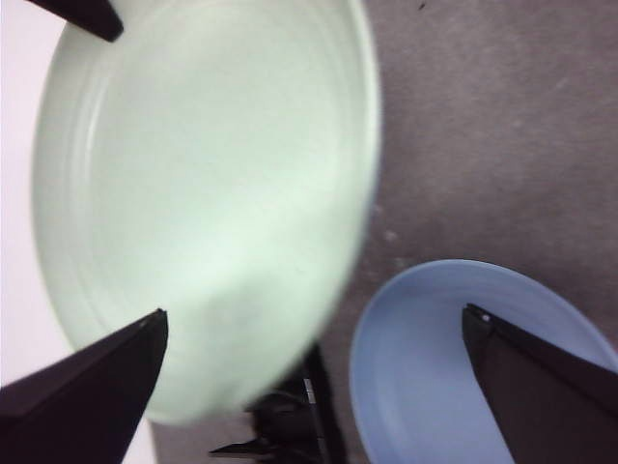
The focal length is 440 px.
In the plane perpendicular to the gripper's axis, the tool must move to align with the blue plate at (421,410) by 7.9 cm right and 17.1 cm down.
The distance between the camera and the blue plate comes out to 33.3 cm.
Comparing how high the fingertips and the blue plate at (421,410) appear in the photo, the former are higher.
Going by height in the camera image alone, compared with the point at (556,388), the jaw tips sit higher.
